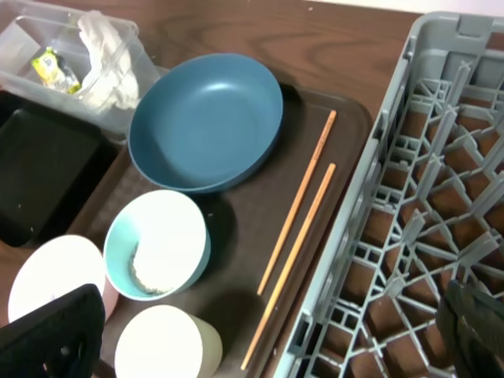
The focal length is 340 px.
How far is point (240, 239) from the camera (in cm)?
39.1
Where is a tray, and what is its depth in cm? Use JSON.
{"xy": [246, 210], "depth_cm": 40.5}
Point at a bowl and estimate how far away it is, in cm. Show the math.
Pixel: (158, 232)
Edges: (138, 197), (171, 293)
Apparent size = √((171 - 138)² + (293 - 197)²) = 102 px
Actual size ≈ 11.4 cm
Distance = focal length · actual size / apparent size = 340 · 11.4 / 102 = 38.0 cm
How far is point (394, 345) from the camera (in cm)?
31.0
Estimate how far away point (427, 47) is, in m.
0.369
